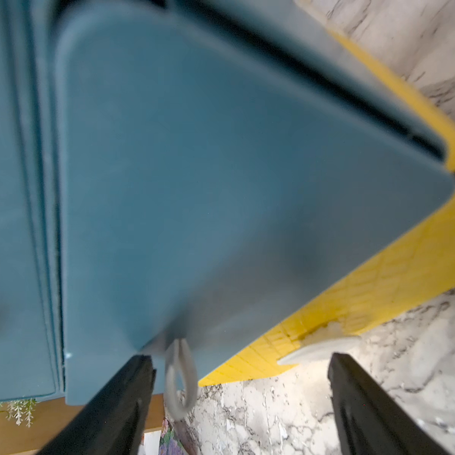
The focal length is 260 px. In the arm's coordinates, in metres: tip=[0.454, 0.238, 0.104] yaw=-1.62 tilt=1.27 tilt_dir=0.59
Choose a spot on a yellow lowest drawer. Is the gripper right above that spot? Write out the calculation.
Yellow lowest drawer: pixel (391, 285)
Spot straight below the gripper: (234, 371)
Error right in the picture ~ 0.037 m
Error up in the picture ~ 0.028 m
Picture right, in the arm's axes = (cos(yaw), sin(yaw)) = (cos(-1.62), sin(-1.62)) = (-0.049, -0.999)
Picture up, in the arm's axes = (-sin(yaw), cos(yaw)) = (0.999, -0.049)
Move = error right * picture right + error up * picture up = 0.037 * (-0.049, -0.999) + 0.028 * (0.999, -0.049) = (0.026, -0.038) m
Target = tip + move = (0.454, 0.238) + (0.026, -0.038) = (0.480, 0.200) m
Length of the move = sqrt(0.026**2 + (-0.038)**2) = 0.046 m
Lined up (within 0.02 m)? 0.046 >= 0.02, so no
